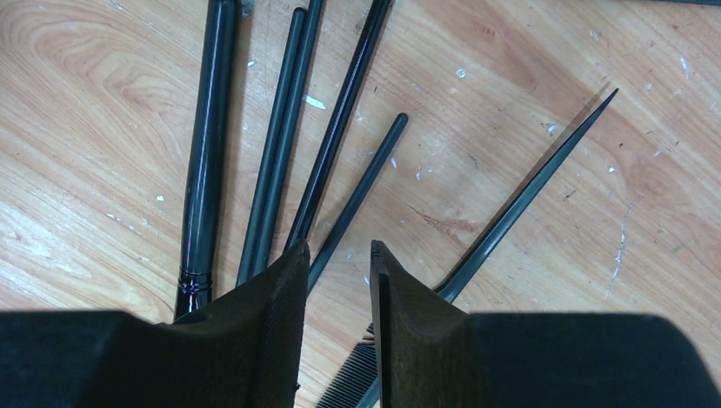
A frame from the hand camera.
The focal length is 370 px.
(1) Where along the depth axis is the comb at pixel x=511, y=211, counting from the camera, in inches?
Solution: About 5.9 in
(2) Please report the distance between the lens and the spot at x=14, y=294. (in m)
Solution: About 0.182 m
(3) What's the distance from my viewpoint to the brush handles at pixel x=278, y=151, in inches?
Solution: About 5.7 in
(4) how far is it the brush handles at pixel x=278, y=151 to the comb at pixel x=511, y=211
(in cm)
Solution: About 9.5 cm
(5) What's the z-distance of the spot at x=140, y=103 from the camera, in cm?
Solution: About 14.4 cm
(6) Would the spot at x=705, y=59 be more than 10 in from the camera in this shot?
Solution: No
